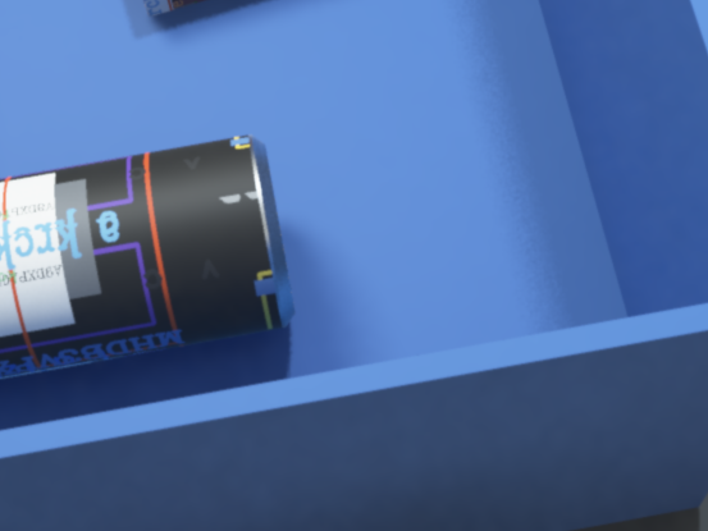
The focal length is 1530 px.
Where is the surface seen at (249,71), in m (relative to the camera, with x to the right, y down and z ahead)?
(-0.040, -0.074, 0.582)

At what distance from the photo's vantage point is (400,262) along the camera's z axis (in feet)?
1.795

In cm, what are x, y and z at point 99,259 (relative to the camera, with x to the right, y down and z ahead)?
(-8.0, -0.2, 48.2)

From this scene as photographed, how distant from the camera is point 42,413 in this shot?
529mm

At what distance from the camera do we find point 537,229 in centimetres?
55.1

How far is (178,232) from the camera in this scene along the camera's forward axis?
19.04 inches

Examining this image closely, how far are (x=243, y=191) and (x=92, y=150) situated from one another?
0.106m

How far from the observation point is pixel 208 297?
48.9 centimetres

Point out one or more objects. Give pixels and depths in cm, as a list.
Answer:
- can (94, 261): 48.2 cm

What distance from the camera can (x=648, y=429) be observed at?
41.9 centimetres

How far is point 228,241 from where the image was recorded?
484mm

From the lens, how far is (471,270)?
0.545m
